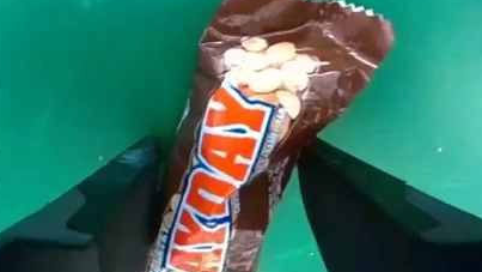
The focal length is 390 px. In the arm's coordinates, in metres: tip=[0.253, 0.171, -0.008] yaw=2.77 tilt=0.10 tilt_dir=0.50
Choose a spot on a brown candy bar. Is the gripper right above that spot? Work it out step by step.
Brown candy bar: at (256, 137)
Where the gripper would land: (238, 158)
Gap right in the image: about 0.002 m
Gap up in the image: about 0.021 m
Image right, in the arm's axes = (cos(yaw), sin(yaw)) = (cos(2.77), sin(2.77)) = (-0.932, 0.363)
Image up, in the arm's axes = (-sin(yaw), cos(yaw)) = (-0.363, -0.932)
Move = gap right * image right + gap up * image up = 0.002 * (-0.932, 0.363) + 0.021 * (-0.363, -0.932) = (-0.009, -0.019) m
Goal = tip + move = (0.253, 0.171) + (-0.009, -0.019) = (0.244, 0.152) m
Distance to move = sqrt((-0.009)^2 + (-0.019)^2) = 0.021 m
Lined up (within 0.02 m)? 0.021 >= 0.02, so no
